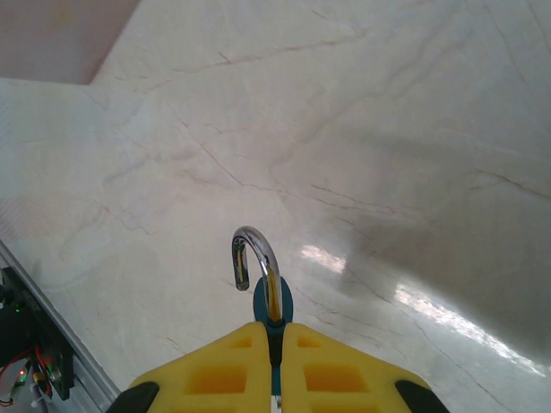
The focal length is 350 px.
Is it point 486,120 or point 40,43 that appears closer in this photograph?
point 486,120

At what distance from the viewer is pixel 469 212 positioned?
0.317ft

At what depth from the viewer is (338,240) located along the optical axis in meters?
0.125

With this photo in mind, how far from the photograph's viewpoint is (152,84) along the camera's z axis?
183mm

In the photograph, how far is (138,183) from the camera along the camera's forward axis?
0.207 metres

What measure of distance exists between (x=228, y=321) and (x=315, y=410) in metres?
0.122

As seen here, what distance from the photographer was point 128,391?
0.061 metres

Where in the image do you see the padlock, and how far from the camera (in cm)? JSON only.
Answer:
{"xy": [274, 306], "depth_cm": 9.2}

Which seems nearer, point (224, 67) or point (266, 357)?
point (266, 357)

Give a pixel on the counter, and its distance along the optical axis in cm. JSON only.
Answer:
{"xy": [391, 129], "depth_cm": 10.7}

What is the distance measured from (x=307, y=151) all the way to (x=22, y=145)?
1.108 feet

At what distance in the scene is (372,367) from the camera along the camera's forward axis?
6.8 centimetres

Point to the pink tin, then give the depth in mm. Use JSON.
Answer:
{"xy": [50, 30], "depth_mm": 173}

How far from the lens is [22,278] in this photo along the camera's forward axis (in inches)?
16.16

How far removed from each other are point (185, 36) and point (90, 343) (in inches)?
10.80

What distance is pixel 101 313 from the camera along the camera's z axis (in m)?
0.276

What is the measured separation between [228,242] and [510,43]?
0.407 feet

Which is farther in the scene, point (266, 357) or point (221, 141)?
point (221, 141)

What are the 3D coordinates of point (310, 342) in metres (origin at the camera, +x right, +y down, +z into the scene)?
(0.008, 0.031, 0.080)

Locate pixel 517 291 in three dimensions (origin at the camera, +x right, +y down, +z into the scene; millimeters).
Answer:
(63, 22, 92)
